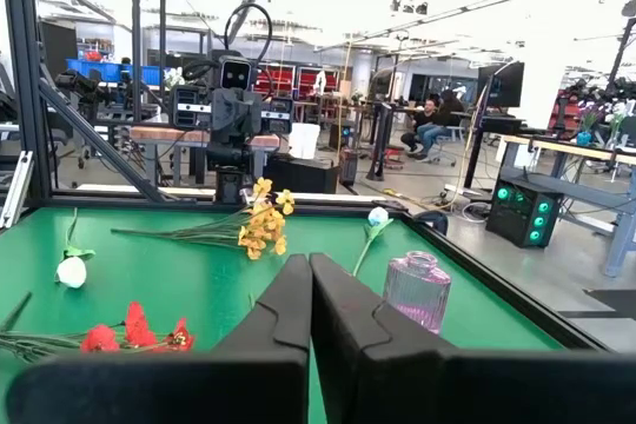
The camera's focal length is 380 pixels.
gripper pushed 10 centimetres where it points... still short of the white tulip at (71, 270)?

yes

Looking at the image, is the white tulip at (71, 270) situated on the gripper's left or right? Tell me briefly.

I'd say left.

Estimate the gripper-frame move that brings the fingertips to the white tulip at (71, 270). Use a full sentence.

The gripper should go 23.7 centimetres left, 16.8 centimetres down and 29.5 centimetres forward.

